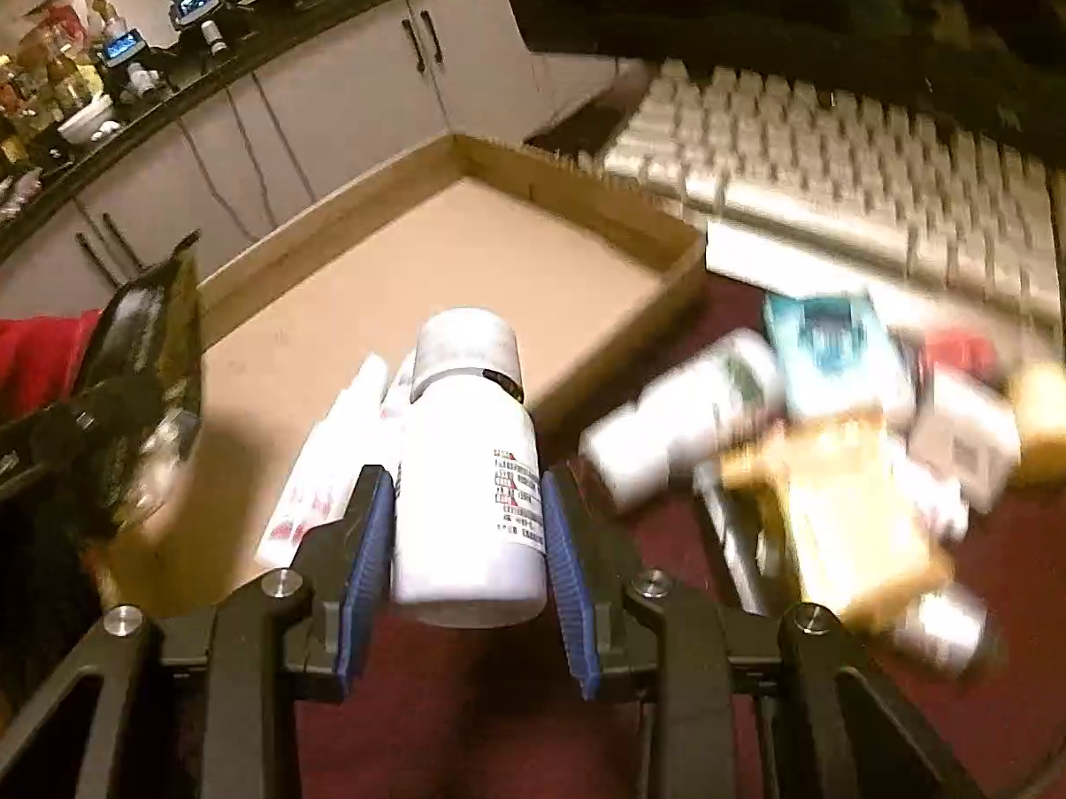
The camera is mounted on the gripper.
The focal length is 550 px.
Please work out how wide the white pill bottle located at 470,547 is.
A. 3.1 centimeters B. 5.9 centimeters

A.

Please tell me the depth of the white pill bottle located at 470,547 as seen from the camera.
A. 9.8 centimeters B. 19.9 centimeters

A.

